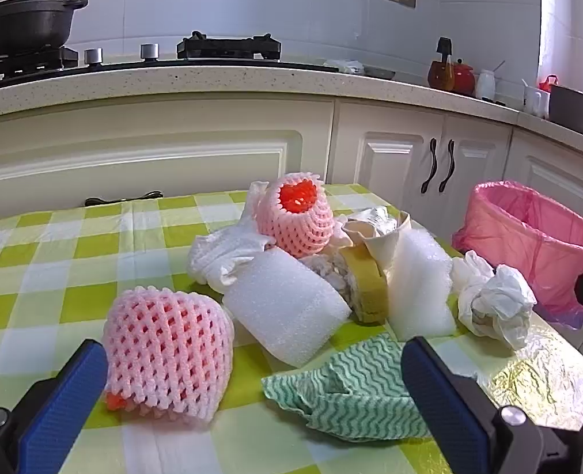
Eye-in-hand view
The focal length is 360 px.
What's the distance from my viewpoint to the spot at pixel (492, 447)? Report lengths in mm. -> 62 millimeters
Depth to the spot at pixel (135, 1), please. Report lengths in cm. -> 80.5 centimeters
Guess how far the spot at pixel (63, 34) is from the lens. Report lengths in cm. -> 56.2 centimeters
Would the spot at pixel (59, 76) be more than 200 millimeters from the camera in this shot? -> yes
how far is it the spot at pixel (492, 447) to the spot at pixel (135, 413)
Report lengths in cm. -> 21.7 centimeters
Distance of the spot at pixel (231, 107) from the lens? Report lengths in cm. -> 53.1 centimeters
